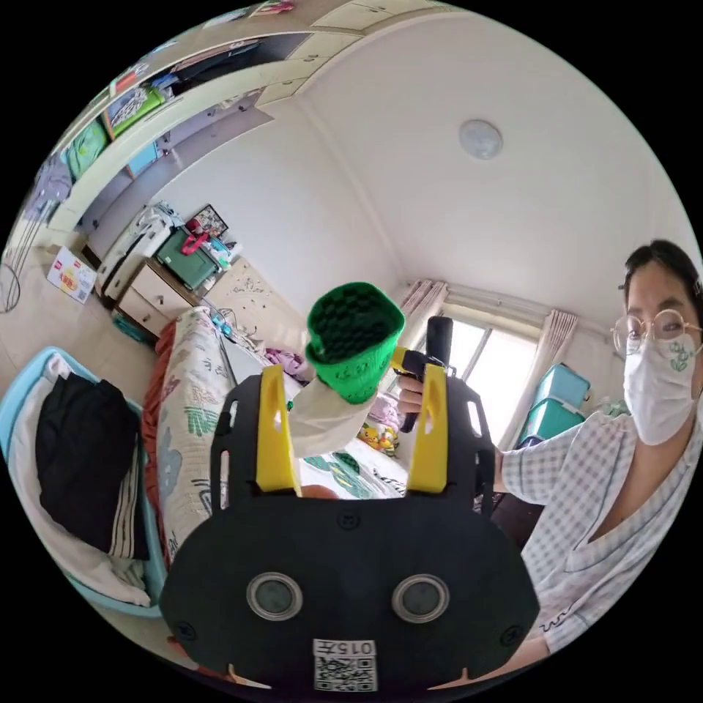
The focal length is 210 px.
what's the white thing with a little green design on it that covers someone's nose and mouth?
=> a face mask
Give the range difference of the spot at pixel <389, 265> relative to the spot at pixel <487, 308>. Report lengths in feet. Roughly is fine.
=> The spot at pixel <389, 265> is farther by 2 ft.
Compute the depth of the bed at <191, 409> in camera coordinates. Report lengths in feet. Roughly is fine.
=> 1 ft or so.
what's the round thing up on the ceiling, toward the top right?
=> it's a ceiling light.
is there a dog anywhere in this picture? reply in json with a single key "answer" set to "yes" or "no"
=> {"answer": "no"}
At what distance from the camera does the spot at pixel <274, 355> appear, in feet? Roughly is fine.
=> Roughly 7 ft.
